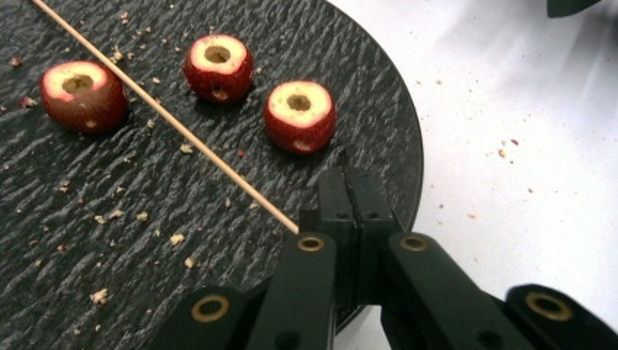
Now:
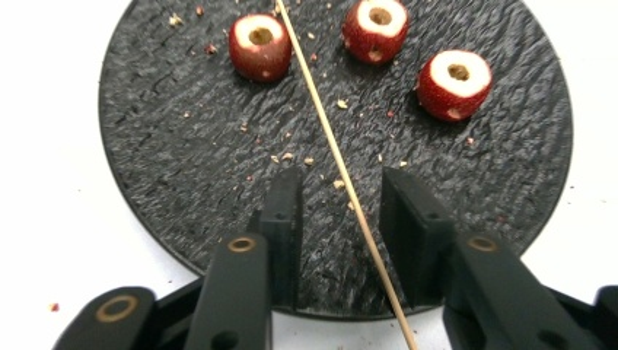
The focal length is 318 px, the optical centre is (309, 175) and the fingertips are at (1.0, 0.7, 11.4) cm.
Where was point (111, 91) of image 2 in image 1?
out of view
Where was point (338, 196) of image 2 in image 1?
[176, 253]
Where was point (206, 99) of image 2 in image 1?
[15, 160]
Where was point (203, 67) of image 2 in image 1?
[16, 124]
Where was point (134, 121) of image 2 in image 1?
out of view
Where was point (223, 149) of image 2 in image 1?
[31, 216]
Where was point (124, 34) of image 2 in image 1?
out of view
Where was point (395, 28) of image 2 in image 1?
[233, 64]
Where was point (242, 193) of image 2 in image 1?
[46, 269]
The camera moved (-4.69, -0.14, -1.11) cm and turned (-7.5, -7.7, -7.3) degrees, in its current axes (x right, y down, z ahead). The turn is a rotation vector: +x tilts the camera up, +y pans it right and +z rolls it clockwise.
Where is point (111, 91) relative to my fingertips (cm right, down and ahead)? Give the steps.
In image 1: out of view, so can't triangulate
Depth by eye ≈ 13.1 cm
Right of the camera = (x - centre x) * depth / focal length = (111 - 309) * 13.1 / 318 = -8.2 cm
Down from the camera = (y - centre y) * depth / focal length = (91 - 175) * 13.1 / 318 = -3.5 cm
From the fingertips = (right, down, depth) - fingertips = (-8.2, -3.5, 13.1) - (1.0, 0.7, 11.4) = (-9.2, -4.2, 1.7) cm
Would the fingertips close on that exact spot? no
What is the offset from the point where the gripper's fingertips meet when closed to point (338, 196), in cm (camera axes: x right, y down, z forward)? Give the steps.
In image 1: (176, 253)
Lens distortion: small
Corrected for the turn = (176, 253) rotated by (7.5, 7.7, 7.3) degrees = (220, 194)
Disparity in x = 220 - 338 = -118 px
Pixels from centre = 220 - 309 = -89 px
Depth = (focal length * move right - pixels from centre * move ahead) / disparity = (318 * (-4.69) - (-89) * (-1.11)) / (-118) = (-1491.42 - 98.79) / (-118) = -1590.21 / (-118) = 13.5 cm
Right of the camera = (x - centre x) * depth / focal length = (338 - 309) * 13.5 / 318 = 1.2 cm
Down from the camera = (y - centre y) * depth / focal length = (196 - 175) * 13.5 / 318 = 0.9 cm
From the fingertips = (right, down, depth) - fingertips = (1.2, 0.9, 13.5) - (1.0, 0.7, 11.4) = (0.2, 0.2, 2.1) cm
Would the fingertips close on that exact spot? no
